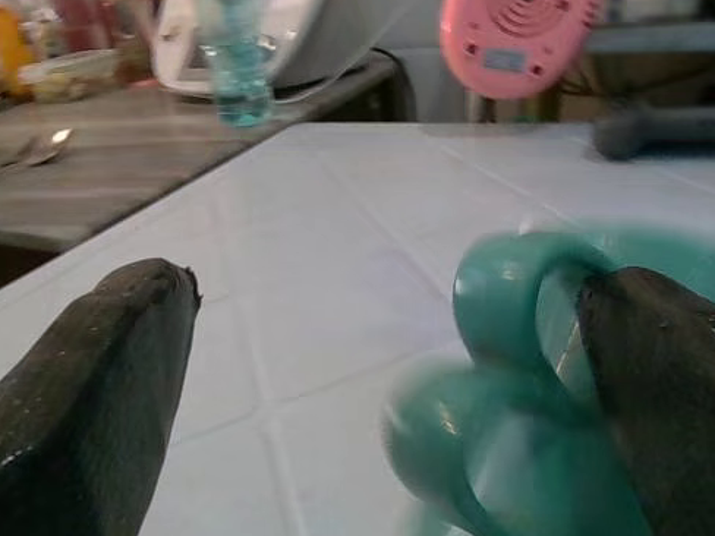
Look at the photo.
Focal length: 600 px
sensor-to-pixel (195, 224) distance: 0.439m
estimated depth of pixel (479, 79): 0.521m
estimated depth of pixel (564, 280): 0.103m
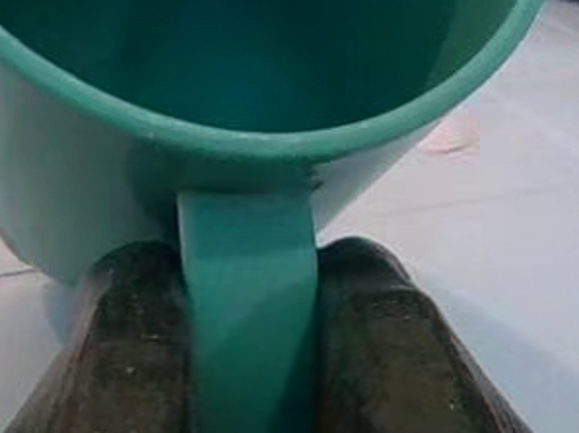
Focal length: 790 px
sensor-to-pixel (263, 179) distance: 0.079m
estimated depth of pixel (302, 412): 0.084m
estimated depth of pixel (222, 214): 0.083m
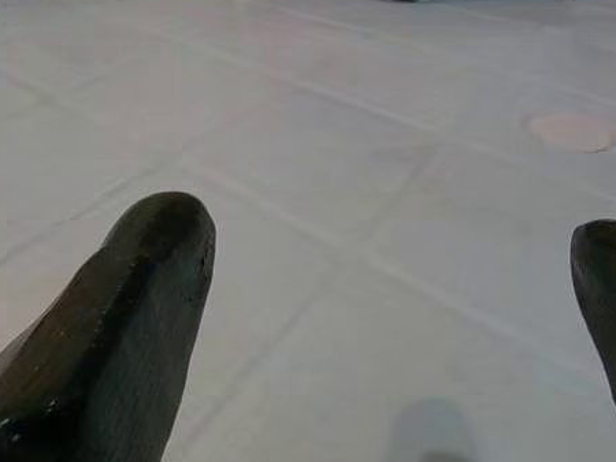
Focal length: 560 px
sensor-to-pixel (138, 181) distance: 0.253m
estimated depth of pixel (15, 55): 0.382m
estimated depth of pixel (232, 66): 0.362m
